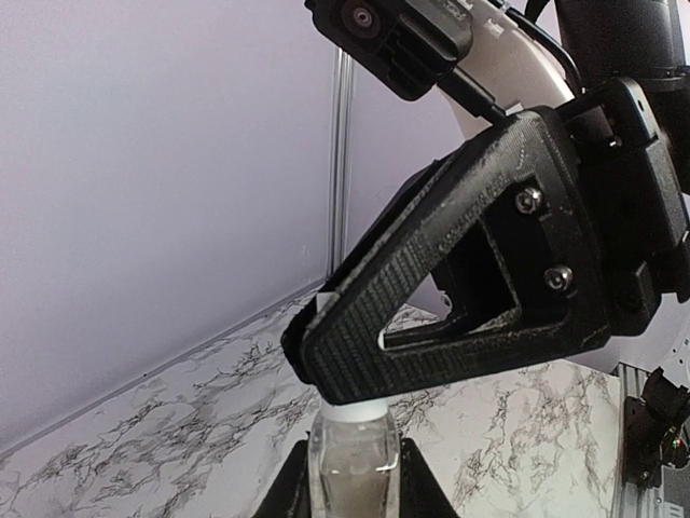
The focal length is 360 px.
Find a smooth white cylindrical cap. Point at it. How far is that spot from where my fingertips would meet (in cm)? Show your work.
Where the fingertips would meet: at (355, 455), depth ≈ 9.3 cm
Smooth white cylindrical cap: at (368, 410), depth ≈ 8.0 cm
Forward = object depth - fingertip depth = 8.0 - 9.3 = -1.3 cm
Right of the fingertips ≈ 0.3 cm
Down from the fingertips ≈ -1.9 cm
Total distance = √(forward² + right² + down²) = √((-1.3)² + 0.3² + (-1.9)²) = 2.3 cm
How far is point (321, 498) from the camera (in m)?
0.083
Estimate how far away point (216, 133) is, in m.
0.569
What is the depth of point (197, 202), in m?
0.584
